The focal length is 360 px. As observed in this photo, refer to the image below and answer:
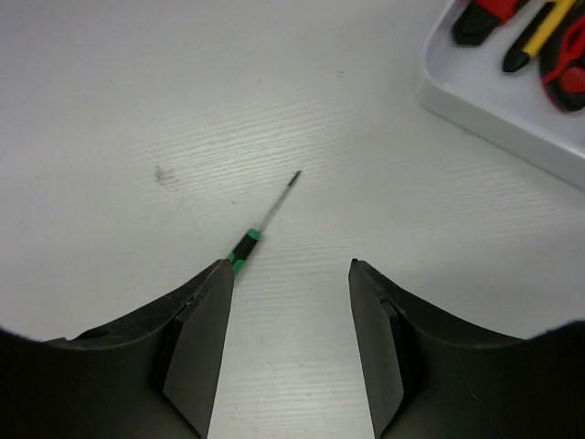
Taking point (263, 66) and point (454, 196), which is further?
point (263, 66)

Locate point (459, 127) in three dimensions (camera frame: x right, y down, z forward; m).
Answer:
(0.101, -0.054, 0.213)

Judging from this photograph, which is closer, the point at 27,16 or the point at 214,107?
the point at 214,107

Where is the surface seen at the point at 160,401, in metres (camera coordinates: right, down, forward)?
(-0.026, 0.037, 0.072)

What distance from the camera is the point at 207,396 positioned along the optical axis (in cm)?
10.8

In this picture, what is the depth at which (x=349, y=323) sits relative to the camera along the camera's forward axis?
0.752 feet

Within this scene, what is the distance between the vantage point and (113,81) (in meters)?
0.263

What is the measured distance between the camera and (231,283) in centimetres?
15.1

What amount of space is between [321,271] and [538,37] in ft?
0.588

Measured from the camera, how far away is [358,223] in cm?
22.7

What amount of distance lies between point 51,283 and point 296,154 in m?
0.218

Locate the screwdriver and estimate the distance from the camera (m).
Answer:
(245, 246), 0.234 m

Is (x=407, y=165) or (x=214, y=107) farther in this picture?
(x=214, y=107)

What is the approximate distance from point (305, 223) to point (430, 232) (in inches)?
3.03

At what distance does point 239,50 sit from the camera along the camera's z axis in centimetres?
24.1

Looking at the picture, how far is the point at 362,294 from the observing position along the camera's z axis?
11.9 centimetres

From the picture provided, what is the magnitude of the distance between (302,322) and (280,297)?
2.1 centimetres

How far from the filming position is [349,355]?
0.753 feet
